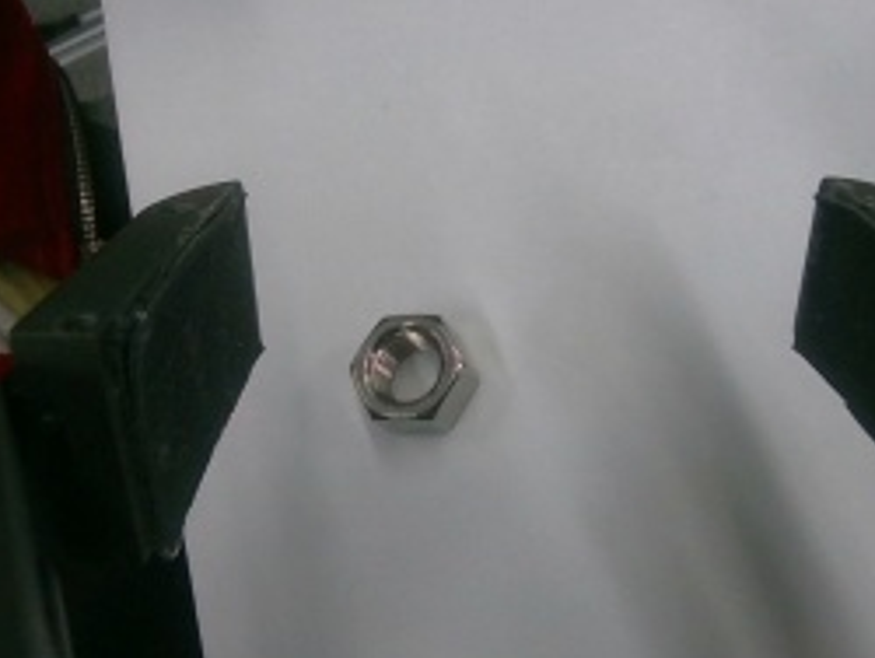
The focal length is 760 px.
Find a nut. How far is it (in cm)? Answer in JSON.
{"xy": [407, 337], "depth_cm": 14.7}
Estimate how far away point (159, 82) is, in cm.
20.4
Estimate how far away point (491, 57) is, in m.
0.182
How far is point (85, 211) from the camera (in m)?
0.229
